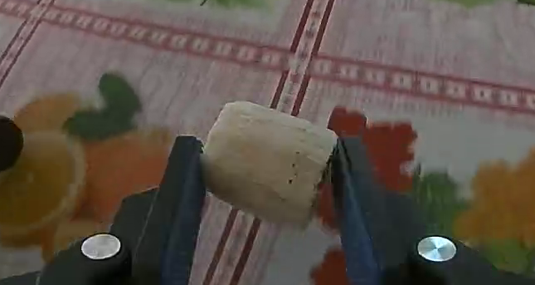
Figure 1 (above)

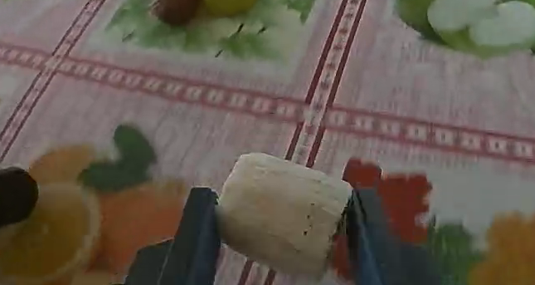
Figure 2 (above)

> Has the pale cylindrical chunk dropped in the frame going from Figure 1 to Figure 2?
yes
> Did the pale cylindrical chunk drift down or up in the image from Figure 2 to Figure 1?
up
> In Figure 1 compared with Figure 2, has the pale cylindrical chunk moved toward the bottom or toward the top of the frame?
toward the top
